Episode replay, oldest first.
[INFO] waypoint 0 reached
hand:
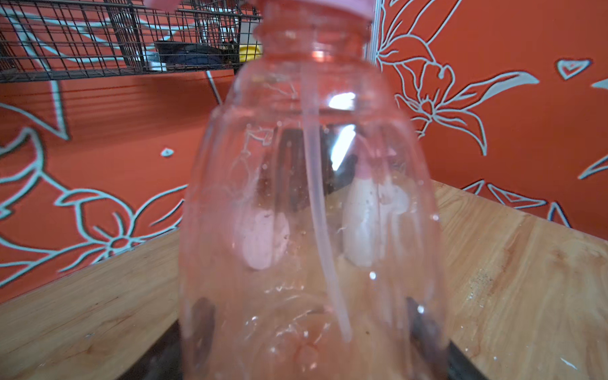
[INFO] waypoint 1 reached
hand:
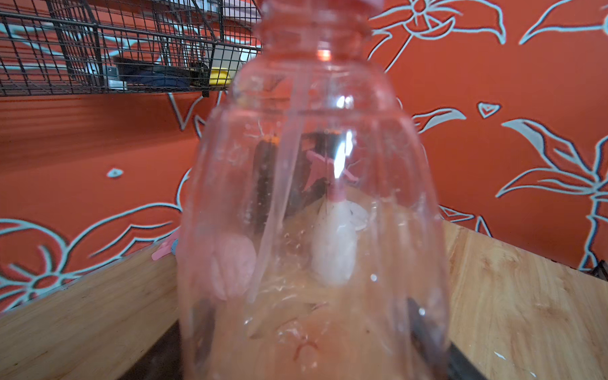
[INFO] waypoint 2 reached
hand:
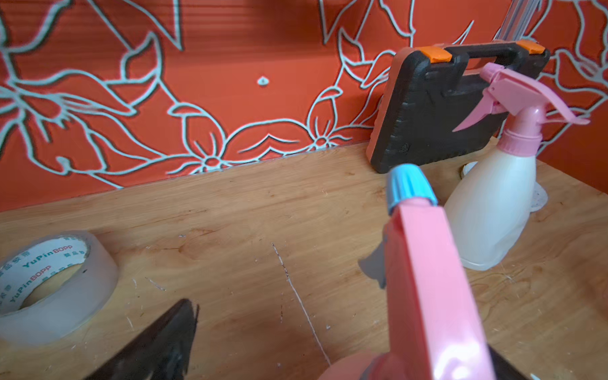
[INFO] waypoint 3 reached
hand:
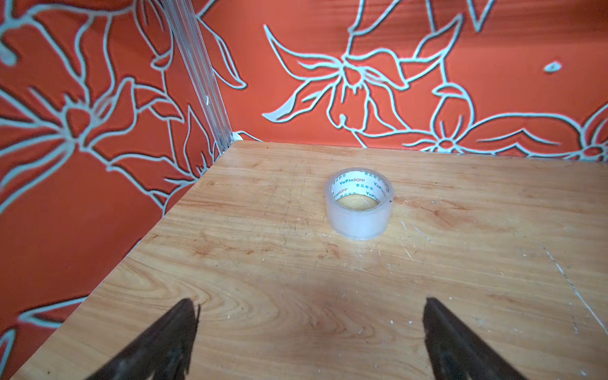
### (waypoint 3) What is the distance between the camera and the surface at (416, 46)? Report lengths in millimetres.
358 millimeters

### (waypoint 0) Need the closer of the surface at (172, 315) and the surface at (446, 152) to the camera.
the surface at (172, 315)

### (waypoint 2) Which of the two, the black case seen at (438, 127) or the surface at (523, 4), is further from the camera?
the surface at (523, 4)

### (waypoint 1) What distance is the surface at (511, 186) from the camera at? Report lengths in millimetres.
514 millimeters

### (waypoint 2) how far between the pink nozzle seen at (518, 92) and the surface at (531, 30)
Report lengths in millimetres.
485 millimeters

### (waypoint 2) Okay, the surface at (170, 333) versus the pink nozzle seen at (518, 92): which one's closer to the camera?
the surface at (170, 333)

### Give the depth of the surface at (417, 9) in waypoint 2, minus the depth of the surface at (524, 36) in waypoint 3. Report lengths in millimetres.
98 millimeters

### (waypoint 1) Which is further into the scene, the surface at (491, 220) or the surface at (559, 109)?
the surface at (491, 220)

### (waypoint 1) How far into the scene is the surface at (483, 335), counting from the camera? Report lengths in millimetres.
310 millimeters

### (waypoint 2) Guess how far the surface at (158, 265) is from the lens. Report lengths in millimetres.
280 millimeters

